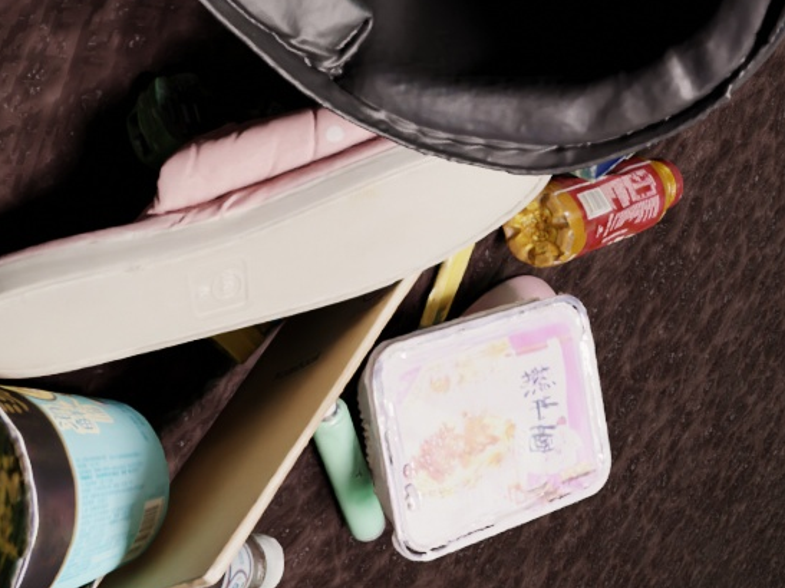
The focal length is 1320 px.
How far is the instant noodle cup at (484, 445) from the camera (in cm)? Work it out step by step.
Opposite edges: (369, 460), (601, 390)
Physical size: about 15.6 cm
Apparent size = sqrt((601 - 369)^2 + (460 - 390)^2) = 242 px
Distance from the camera = focal length * physical size / apparent size = 1320 * 15.6 / 242 = 85.1 cm
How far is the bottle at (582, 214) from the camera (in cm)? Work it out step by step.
Opposite edges: (506, 243), (681, 174)
Physical size: about 13.3 cm
Apparent size = sqrt((681 - 506)^2 + (243 - 174)^2) = 188 px
Distance from the camera = focal length * physical size / apparent size = 1320 * 13.3 / 188 = 93.4 cm
